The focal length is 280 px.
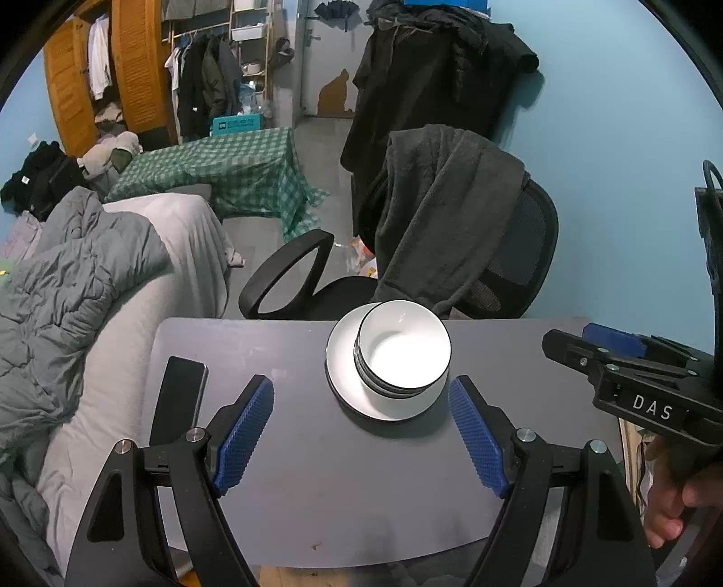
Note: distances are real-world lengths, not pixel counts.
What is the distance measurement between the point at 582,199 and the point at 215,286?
137.3 centimetres

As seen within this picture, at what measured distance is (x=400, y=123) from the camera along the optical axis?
31.99 inches

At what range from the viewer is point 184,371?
34.7 centimetres

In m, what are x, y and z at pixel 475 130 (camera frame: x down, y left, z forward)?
(-0.643, -0.425, 0.817)

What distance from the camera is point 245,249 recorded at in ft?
4.388

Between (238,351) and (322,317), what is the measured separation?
0.306 metres

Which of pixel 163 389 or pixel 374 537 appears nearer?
pixel 374 537

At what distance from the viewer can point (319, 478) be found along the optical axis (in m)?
0.311

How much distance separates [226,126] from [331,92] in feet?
4.222

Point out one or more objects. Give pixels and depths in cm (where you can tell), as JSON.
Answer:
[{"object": "rumpled grey duvet", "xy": [68, 288]}, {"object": "dark grey garment", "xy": [442, 212], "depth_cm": 53.4}, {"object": "black office chair", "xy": [519, 253], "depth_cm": 49.7}, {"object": "grey table", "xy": [316, 473], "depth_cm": 31.4}, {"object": "dark phone", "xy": [178, 398], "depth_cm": 32.5}, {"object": "white plate", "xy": [343, 361], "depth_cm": 35.9}]

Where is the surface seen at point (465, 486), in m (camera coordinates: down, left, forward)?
(0.266, -0.153, 0.319)

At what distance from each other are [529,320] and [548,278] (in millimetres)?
315

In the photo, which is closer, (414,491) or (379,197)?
(414,491)

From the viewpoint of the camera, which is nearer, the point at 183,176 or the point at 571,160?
the point at 571,160

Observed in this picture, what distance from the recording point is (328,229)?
148.6cm

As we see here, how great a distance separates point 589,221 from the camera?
50.5cm

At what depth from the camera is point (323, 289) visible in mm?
725

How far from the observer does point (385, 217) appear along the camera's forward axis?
59.2 cm
